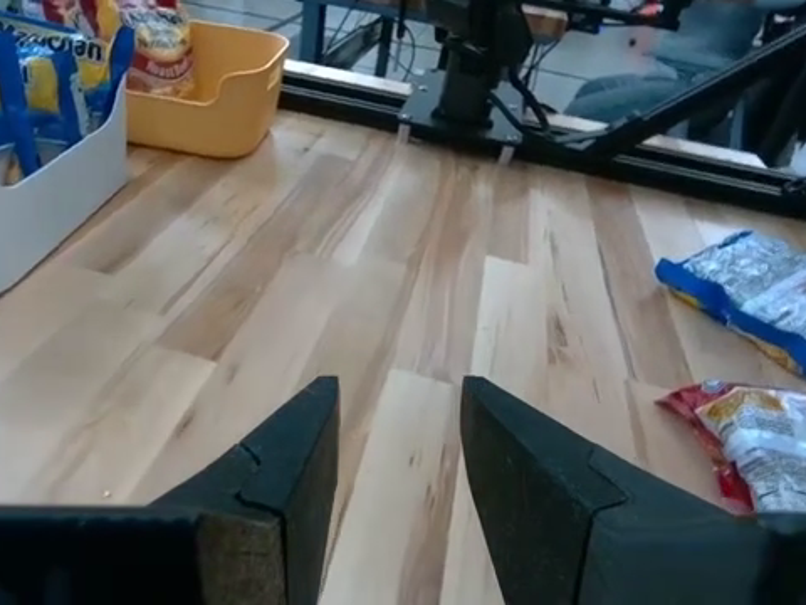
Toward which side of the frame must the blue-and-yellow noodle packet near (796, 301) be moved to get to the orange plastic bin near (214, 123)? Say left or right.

left

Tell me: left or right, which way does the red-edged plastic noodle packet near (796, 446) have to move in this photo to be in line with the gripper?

left

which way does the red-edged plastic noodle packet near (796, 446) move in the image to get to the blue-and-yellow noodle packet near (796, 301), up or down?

up

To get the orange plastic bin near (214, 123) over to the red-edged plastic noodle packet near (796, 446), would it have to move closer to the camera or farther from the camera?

closer

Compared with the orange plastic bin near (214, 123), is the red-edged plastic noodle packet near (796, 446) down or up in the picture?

down

